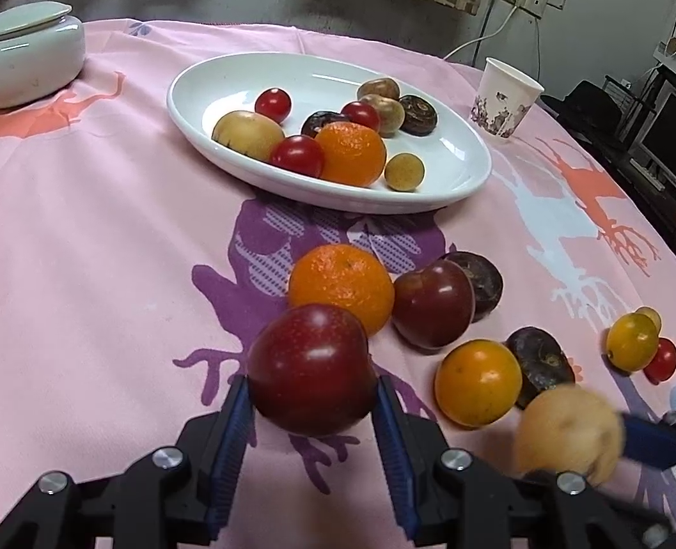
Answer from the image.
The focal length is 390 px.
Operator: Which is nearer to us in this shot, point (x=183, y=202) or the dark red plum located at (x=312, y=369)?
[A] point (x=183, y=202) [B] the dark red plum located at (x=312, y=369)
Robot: B
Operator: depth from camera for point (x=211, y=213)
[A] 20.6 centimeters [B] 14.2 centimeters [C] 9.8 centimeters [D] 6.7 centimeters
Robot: A
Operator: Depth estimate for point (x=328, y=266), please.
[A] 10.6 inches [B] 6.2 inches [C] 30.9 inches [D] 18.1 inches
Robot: B
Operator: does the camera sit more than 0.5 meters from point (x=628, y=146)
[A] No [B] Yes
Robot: B
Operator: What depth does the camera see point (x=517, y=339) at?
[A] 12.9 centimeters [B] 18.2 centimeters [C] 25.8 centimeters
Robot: B
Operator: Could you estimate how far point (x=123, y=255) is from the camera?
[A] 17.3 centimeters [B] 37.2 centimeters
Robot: A
